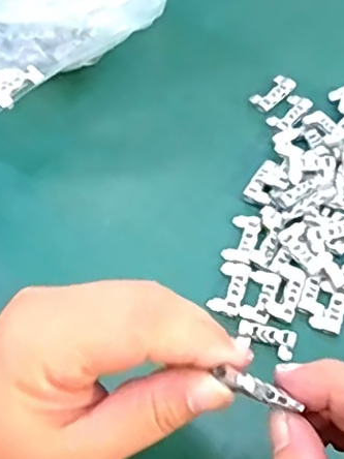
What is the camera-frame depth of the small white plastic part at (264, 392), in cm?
21.6
